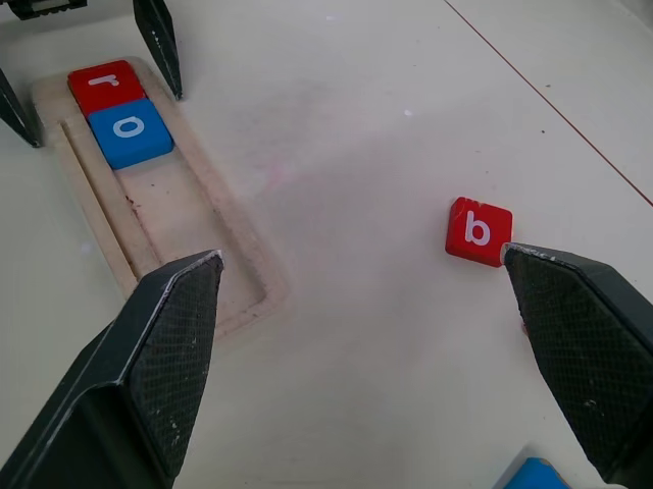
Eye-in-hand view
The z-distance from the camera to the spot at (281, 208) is 0.204 metres.
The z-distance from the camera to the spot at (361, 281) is 0.192 metres.
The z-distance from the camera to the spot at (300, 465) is 0.144 metres.
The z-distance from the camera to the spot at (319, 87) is 0.248 metres.
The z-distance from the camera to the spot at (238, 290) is 0.180 metres.
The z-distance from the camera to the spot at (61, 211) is 0.187 metres.
